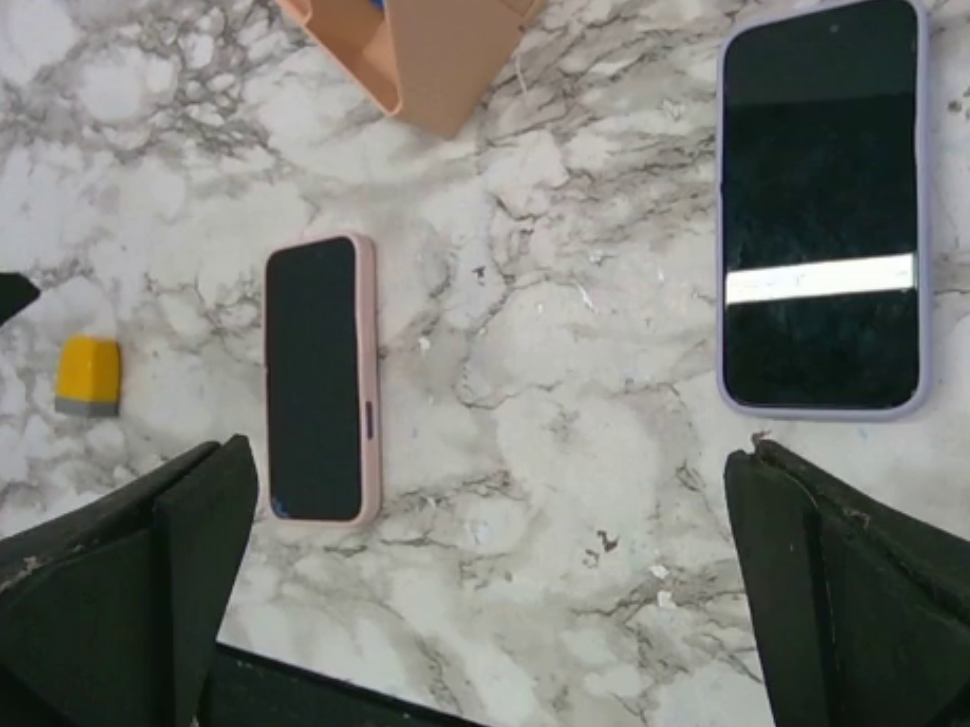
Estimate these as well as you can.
Prompt: With pixel x increasing to the right, is the image centre's x minus the lavender case @ (825, 203)'s x-coordinate negative or positive?
A. negative
B. positive
Response: A

Prompt: Say someone nudges the pink phone case @ (318, 377) straight toward the middle of the picture. Would it slide right or left?
A. right
B. left
Response: A

Prompt: Suppose the picture is rotated 270 degrees counterclockwise. Is the pink phone case @ (318, 377) then in the top or bottom half?
A. bottom
B. top
Response: B

